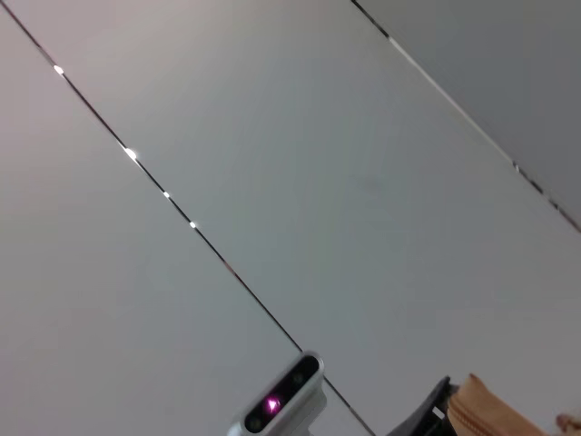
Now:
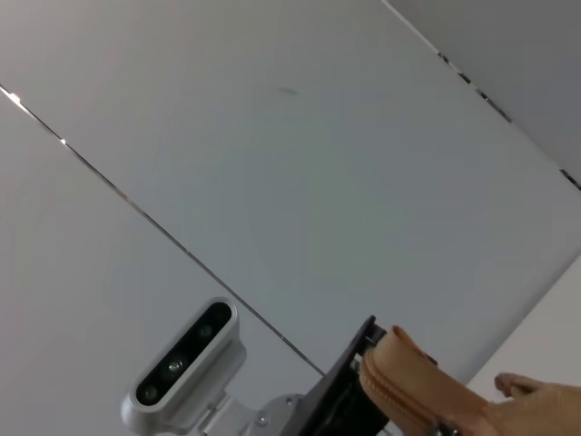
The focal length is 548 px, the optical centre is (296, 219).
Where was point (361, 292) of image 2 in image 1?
[433, 385]
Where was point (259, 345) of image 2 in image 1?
[332, 421]
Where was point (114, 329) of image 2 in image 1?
[206, 386]
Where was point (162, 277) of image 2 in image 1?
[253, 344]
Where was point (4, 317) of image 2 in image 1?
[116, 362]
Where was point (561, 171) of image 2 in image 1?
out of view
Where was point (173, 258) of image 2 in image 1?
[265, 328]
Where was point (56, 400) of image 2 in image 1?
out of view
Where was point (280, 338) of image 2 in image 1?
[353, 418]
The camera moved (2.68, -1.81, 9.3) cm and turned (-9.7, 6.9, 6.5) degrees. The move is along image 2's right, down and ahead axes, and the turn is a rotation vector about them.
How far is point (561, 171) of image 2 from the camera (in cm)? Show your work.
In image 1: out of view, so can't triangulate
Depth ~ 74.6 cm
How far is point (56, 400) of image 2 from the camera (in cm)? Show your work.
In image 1: out of view, so can't triangulate
Depth ~ 68.9 cm
